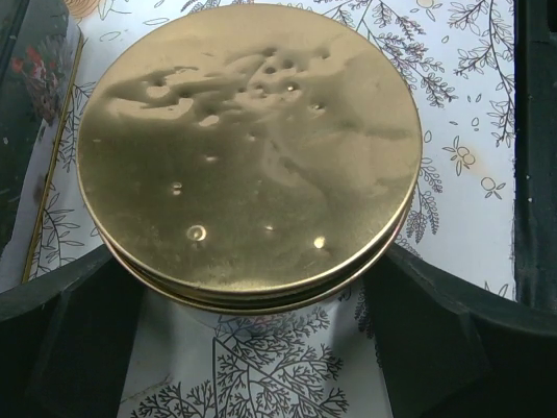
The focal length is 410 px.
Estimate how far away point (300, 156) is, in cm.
9.2
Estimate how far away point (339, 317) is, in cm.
14.2
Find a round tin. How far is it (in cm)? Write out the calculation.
Location: (246, 144)
Edges: (77, 156), (421, 156)
Size in the image = 421 - 77 = 344 px
Actual size ~ 7.9 cm
Depth = focal length * actual size / size in the image = 410 * 7.9 / 344 = 9.4 cm
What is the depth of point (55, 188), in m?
0.167
